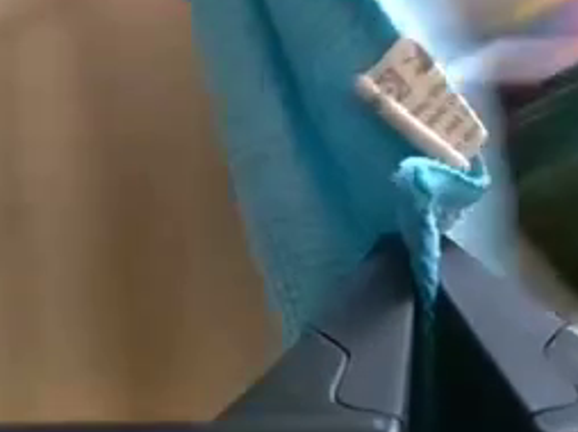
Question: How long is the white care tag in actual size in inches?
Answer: In the real world, the longest dimension of the white care tag is about 0.8 inches.

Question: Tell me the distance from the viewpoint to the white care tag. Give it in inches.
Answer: The white care tag sits 4.4 inches from the camera.

